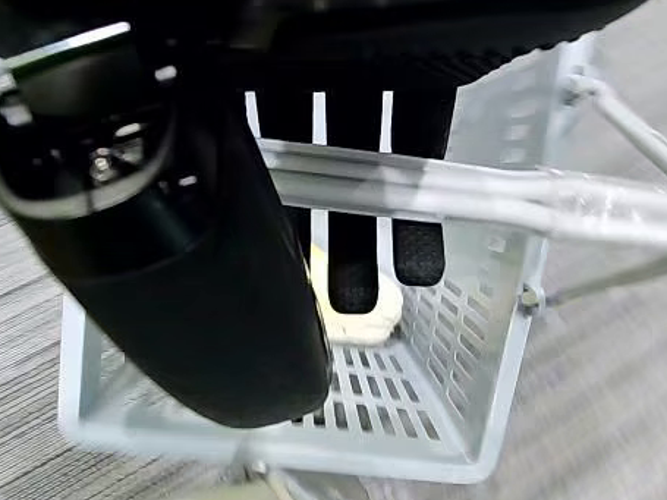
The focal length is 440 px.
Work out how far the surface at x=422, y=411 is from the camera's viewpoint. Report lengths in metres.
0.327 metres.
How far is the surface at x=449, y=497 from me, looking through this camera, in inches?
Estimated at 22.2 inches.
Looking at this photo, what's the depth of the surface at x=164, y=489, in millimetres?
That's 529 millimetres.
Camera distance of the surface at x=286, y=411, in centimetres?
Somewhere near 9.4 centimetres.
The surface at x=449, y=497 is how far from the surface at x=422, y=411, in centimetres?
That's roughly 31.3 centimetres.
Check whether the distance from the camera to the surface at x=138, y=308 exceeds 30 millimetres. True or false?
True.
